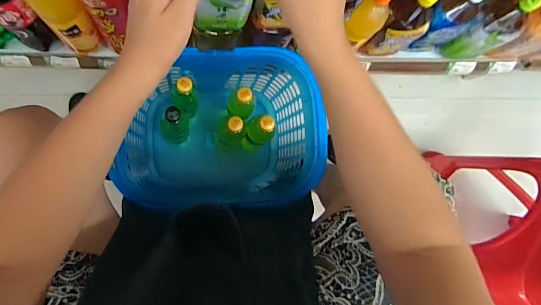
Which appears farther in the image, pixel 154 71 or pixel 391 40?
pixel 391 40

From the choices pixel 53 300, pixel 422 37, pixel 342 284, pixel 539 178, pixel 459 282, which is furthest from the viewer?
pixel 422 37

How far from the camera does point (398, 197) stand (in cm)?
32.8

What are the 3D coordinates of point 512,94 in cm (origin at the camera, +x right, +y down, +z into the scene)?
(70.6, -17.5, 111.9)

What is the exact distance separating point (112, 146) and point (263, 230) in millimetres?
251

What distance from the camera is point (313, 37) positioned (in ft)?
1.031

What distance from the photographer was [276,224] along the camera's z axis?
20.11 inches

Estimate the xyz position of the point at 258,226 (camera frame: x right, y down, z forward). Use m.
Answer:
(-0.020, 0.104, 0.496)

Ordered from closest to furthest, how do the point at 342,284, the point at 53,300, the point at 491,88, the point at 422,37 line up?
the point at 53,300, the point at 342,284, the point at 422,37, the point at 491,88

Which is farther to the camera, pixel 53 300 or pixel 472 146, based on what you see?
pixel 472 146

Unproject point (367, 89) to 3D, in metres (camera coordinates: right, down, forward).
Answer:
(0.086, -0.058, 0.325)

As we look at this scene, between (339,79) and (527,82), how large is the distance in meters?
1.034

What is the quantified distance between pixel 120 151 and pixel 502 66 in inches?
35.68

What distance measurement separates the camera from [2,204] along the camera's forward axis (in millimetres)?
256

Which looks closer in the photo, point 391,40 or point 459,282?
point 459,282

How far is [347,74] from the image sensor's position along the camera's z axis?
1.058 ft

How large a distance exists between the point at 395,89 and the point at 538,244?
20.42 inches

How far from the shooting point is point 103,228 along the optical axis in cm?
45.2

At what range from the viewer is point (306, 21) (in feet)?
1.009

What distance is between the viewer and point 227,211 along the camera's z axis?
0.470 meters

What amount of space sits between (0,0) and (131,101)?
1.275ft

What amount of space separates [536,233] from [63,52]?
91.2 centimetres

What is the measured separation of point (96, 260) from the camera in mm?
416
